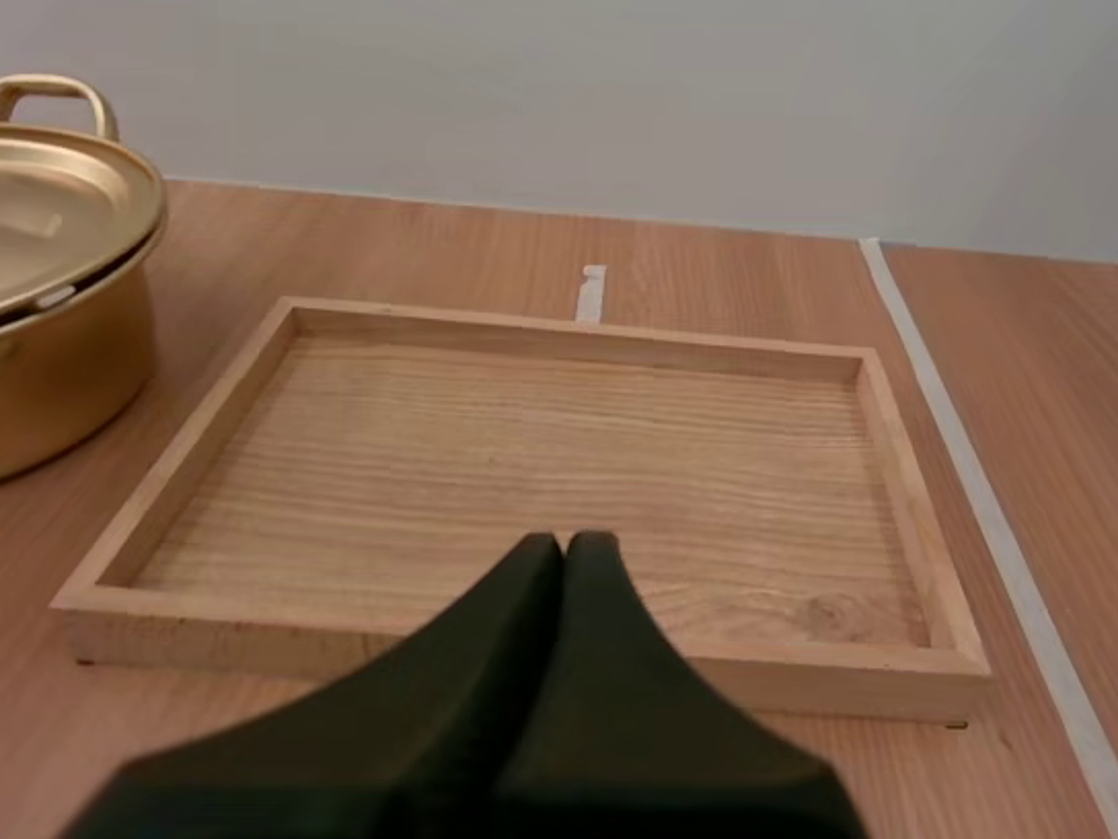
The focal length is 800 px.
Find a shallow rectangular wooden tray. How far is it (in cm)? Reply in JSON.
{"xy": [377, 447], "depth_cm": 29.6}
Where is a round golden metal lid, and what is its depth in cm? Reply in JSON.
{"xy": [81, 200], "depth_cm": 30.1}
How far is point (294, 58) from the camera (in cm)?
42.7
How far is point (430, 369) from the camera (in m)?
0.336
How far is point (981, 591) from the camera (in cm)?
27.6
